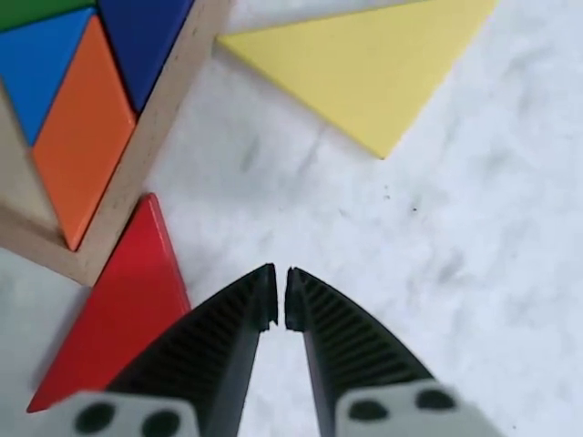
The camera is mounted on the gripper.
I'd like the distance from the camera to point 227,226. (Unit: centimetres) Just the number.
15.1
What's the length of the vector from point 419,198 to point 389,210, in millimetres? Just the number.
12
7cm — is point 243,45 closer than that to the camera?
no
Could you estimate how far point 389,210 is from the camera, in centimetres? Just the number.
15.5
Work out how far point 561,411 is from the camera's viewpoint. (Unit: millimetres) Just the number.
179
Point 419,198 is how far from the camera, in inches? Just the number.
6.1
